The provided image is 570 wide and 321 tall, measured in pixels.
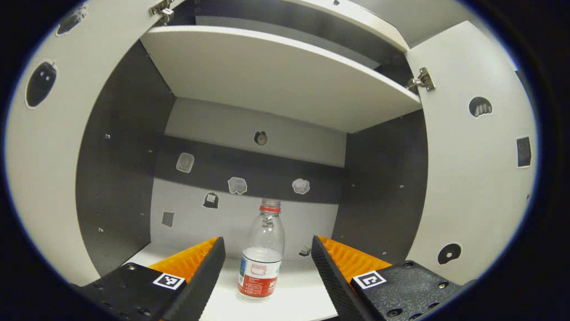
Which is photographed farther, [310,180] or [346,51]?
[310,180]

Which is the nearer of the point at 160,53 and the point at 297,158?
the point at 160,53

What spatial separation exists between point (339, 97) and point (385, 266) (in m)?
0.30

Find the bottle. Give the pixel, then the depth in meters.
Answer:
[261,254], 0.218 meters

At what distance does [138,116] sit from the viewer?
21.9 cm

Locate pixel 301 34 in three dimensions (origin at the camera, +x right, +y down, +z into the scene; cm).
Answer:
(4.4, -30.9, 29.6)

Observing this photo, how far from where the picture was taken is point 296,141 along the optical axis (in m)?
0.46

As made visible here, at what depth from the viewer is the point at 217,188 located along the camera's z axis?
38.8 centimetres

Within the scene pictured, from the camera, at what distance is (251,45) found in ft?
0.60

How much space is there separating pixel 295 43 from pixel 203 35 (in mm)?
122

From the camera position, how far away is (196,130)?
0.38 metres

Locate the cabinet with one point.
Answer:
(115, 173)

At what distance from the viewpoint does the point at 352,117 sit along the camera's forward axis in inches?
14.86

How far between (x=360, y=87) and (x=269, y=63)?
152mm

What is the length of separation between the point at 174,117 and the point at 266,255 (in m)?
0.39

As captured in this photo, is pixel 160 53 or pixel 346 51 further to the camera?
pixel 346 51

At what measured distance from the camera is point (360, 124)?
411mm

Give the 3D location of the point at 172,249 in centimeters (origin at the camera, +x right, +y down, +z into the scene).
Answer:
(-27.8, 26.6, 33.3)

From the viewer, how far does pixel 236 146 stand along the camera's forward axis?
41.0 cm
